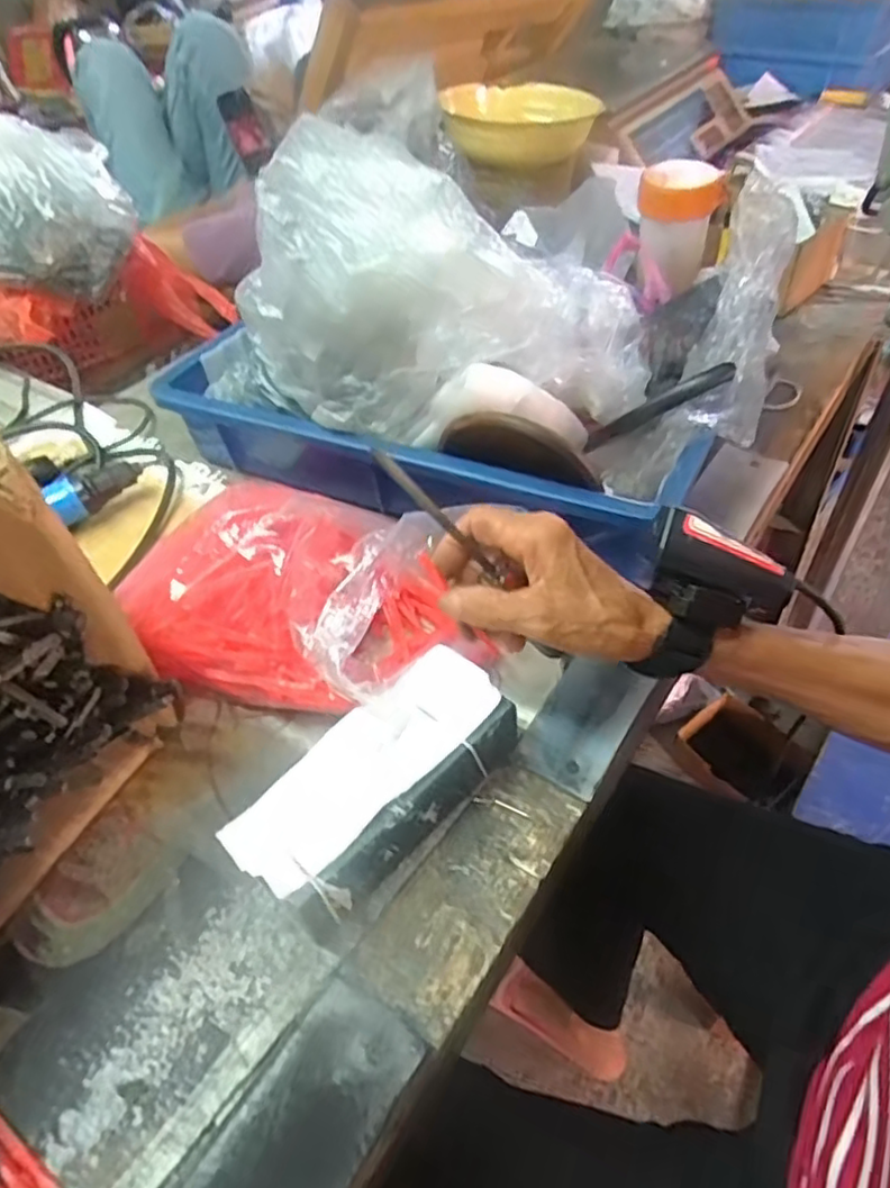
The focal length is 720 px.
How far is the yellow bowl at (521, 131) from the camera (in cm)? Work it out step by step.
Opposite edges: (442, 115), (604, 110)
True size: about 20.2 cm
Size in the image = sqrt((604 - 442)^2 + (115 - 110)^2) = 162 px
Distance from the camera = focal length * true size / size in the image = 720 * 20.2 / 162 = 89.8 cm
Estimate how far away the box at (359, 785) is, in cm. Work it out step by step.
Opposite edges: (483, 670), (274, 897)
True size: about 16.7 cm
Size in the image = sqrt((483 - 274)^2 + (897 - 670)^2) = 309 px
Distance from the camera = focal length * true size / size in the image = 720 * 16.7 / 309 = 38.9 cm
